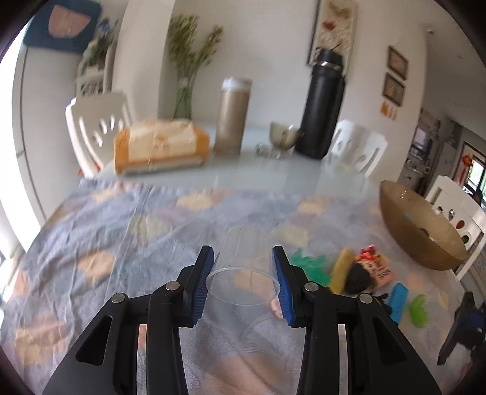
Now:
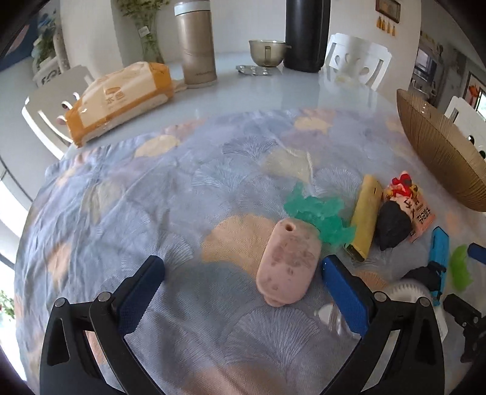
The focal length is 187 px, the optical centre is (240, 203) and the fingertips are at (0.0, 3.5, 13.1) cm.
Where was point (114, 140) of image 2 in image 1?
[155, 182]
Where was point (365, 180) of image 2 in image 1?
[343, 251]
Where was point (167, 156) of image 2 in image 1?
[206, 214]
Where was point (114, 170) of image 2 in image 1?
[159, 209]
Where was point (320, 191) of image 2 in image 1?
[311, 255]
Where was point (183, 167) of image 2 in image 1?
[219, 225]
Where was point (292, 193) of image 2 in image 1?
[294, 254]
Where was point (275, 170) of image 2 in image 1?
[282, 239]
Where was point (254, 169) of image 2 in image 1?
[269, 236]
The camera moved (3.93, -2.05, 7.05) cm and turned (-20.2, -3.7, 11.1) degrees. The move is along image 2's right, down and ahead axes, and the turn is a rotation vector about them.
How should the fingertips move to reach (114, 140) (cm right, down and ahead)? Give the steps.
Match in image 1: (155, 182)
Lens distortion: too large to triangulate
Depth ≈ 21.7 cm
Right of the camera ≈ -18.5 cm
Down from the camera ≈ -9.2 cm
From the fingertips = (right, down, depth) − fingertips = (-18.5, -9.2, 21.7) − (0.0, 3.5, 13.1) = (-18.5, -12.7, 8.6) cm
Between the fingers? no
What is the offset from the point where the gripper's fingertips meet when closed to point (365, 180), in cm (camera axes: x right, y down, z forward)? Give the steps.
Match in image 1: (343, 251)
Lens distortion: too large to triangulate
Depth ≈ 13.8 cm
Right of the camera ≈ 11.1 cm
Down from the camera ≈ -2.0 cm
From the fingertips = (right, down, depth) − fingertips = (11.1, -2.0, 13.8) − (0.0, 3.5, 13.1) = (11.1, -5.5, 0.7) cm
Between the fingers? no
